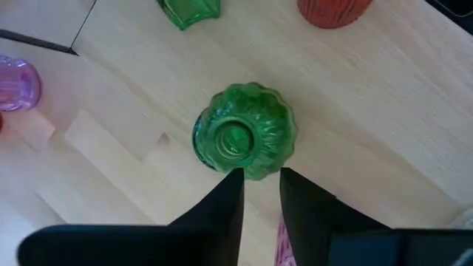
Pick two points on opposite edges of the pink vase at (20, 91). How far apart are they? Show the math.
Physical size ≈ 6.1 cm
Edge pixels: (20, 59), (20, 110)
Apparent size = 110 - 59 = 51 px
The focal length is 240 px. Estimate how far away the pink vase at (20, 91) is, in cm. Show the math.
Distance from the camera = focal length · physical size / apparent size = 240 · 6.1 / 51 = 28.7 cm
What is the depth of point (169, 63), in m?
0.203
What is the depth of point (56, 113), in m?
0.291
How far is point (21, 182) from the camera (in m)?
0.318
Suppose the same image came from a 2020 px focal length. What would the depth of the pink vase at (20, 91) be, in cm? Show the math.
Distance from the camera = focal length · physical size / apparent size = 2020 · 6.1 / 51 = 241.6 cm
